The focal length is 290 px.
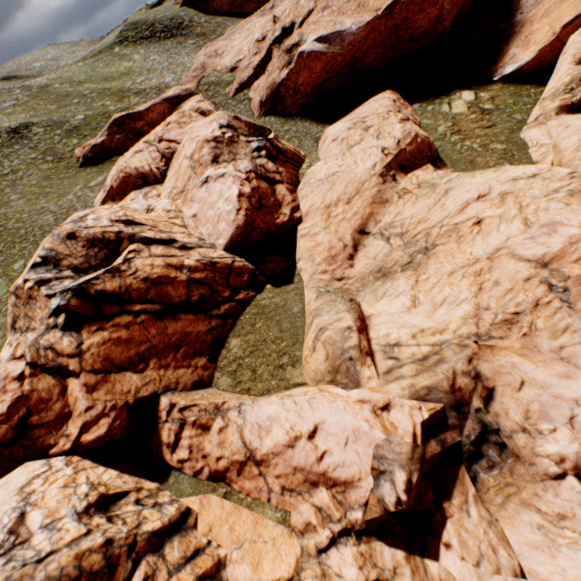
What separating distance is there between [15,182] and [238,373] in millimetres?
36929

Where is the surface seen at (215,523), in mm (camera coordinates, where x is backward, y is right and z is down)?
(-13016, -3356, 10433)

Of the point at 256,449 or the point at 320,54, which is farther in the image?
the point at 320,54

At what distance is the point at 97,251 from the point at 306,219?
1419cm

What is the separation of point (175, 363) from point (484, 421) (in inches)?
610

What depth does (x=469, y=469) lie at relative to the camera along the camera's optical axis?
12266mm

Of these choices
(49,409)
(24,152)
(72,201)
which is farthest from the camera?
(24,152)

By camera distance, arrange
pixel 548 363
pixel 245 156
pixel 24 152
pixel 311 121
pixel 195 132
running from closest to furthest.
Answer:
pixel 548 363
pixel 245 156
pixel 195 132
pixel 311 121
pixel 24 152

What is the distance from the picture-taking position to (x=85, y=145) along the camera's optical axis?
35.3 meters

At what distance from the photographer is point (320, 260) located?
20.2 meters

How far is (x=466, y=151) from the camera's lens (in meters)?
25.9

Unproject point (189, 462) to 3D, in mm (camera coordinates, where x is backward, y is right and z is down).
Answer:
(-14523, -5061, 8601)

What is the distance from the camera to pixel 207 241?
2180 cm

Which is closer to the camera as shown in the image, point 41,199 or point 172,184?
point 172,184

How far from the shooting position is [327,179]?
23094mm

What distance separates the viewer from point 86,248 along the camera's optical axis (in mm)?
17562

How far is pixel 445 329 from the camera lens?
573 inches

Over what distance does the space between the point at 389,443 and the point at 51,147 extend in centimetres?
4917

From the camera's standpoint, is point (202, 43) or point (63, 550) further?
point (202, 43)

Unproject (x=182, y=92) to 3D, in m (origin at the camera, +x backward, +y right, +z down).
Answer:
(-39.44, -14.60, -26.93)

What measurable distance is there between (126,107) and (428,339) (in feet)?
160

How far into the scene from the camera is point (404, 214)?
20.2 m

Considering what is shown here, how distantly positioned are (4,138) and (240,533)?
52.9 meters
